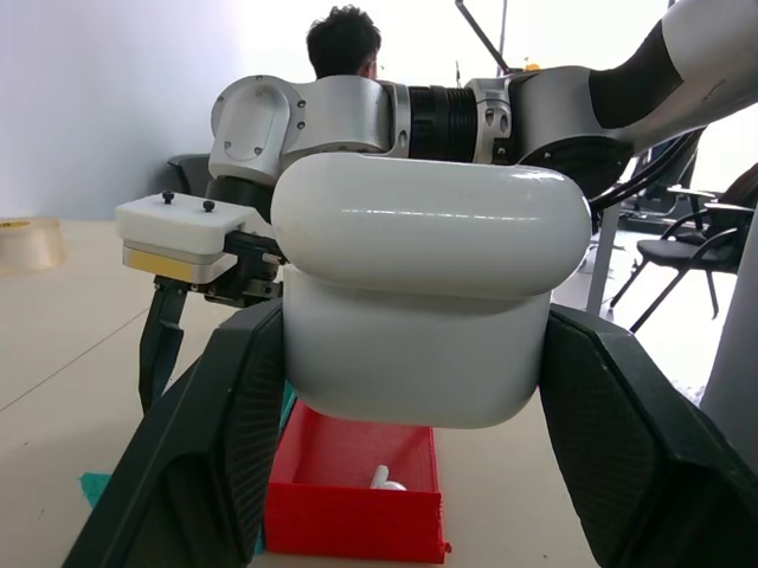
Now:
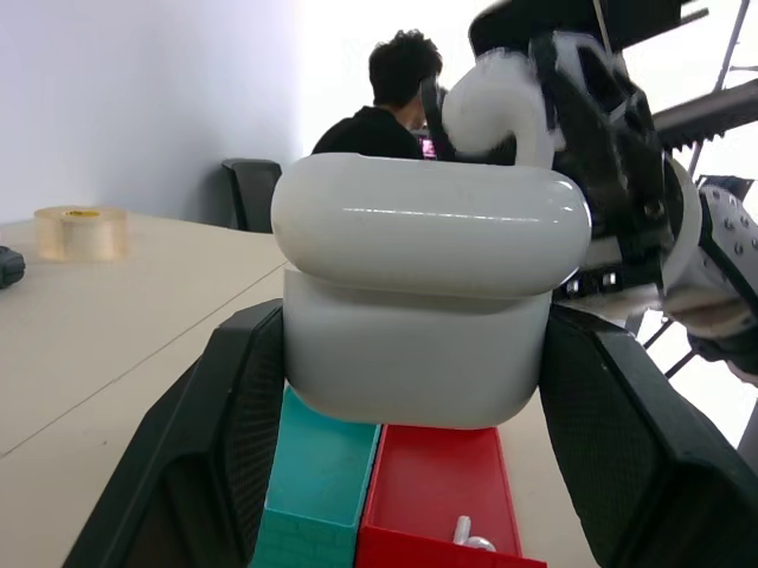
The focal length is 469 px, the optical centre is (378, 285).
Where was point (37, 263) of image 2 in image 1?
out of view
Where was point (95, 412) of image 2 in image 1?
[18, 414]
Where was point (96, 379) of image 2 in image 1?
[22, 383]
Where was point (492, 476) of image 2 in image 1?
[416, 429]
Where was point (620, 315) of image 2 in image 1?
hidden
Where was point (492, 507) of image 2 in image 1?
[413, 457]
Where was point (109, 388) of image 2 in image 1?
[35, 390]
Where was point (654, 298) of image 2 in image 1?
hidden
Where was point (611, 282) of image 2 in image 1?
hidden
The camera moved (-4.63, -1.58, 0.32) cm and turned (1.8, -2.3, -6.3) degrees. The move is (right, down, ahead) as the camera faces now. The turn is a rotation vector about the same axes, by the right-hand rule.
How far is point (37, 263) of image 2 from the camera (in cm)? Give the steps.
Match in image 1: out of view, so can't triangulate
Depth ~ 53.9 cm
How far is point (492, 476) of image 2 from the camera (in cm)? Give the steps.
Match in image 1: (416, 429)
Lens distortion: small
Corrected for the turn = (416, 429) rotated by (-1.8, 2.3, 6.3) degrees = (418, 450)
Shift in x = 418 - 492 = -74 px
Pixels from centre = 418 - 378 = 40 px
Depth = (focal length * move right - pixels from centre * move ahead) / shift = (469 * (-4.63) - 40 * 0.32) / (-74) = (-2171.47 - 12.8) / (-74) = -2184.27 / (-74) = 29.5 cm
